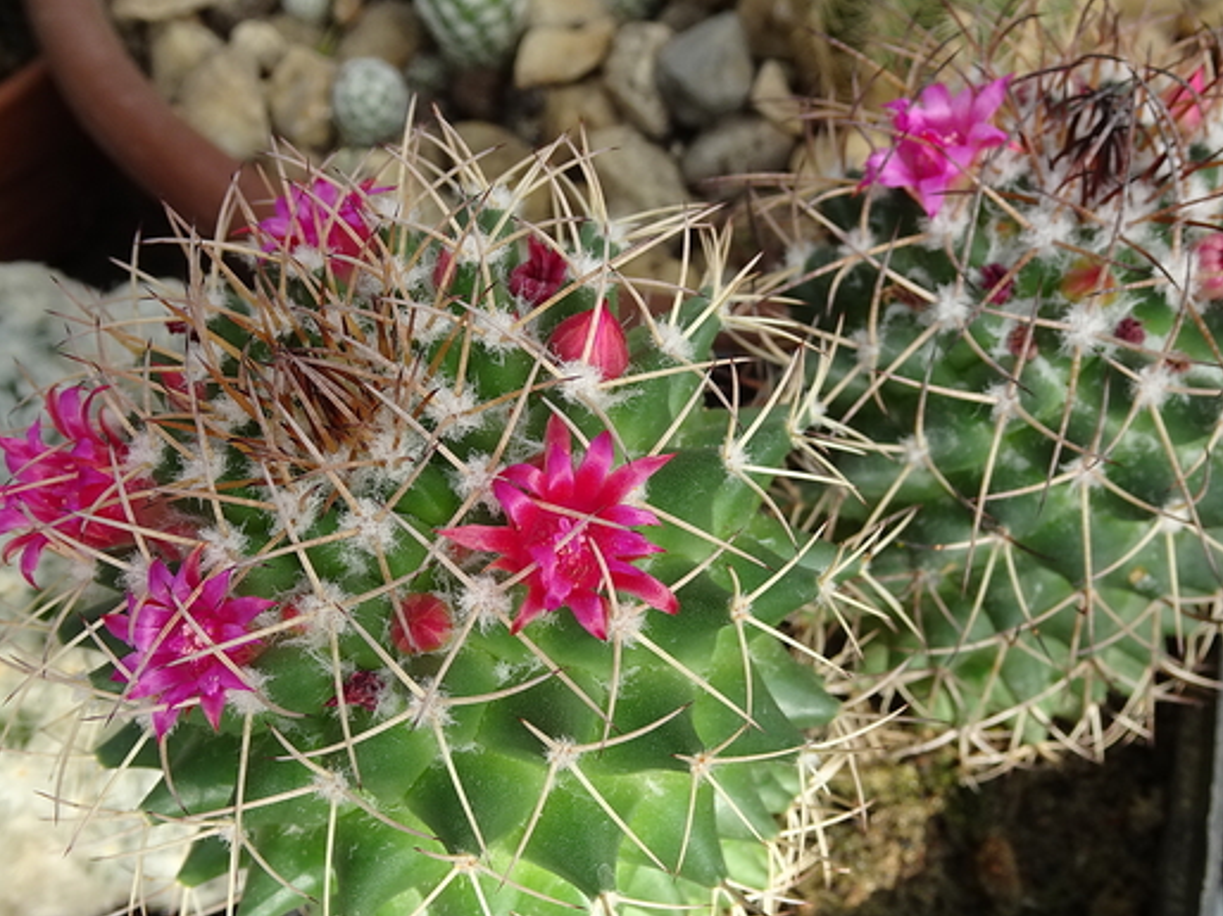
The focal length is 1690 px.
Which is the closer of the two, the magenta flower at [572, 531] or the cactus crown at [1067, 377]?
the magenta flower
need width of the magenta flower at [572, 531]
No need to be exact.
2 cm
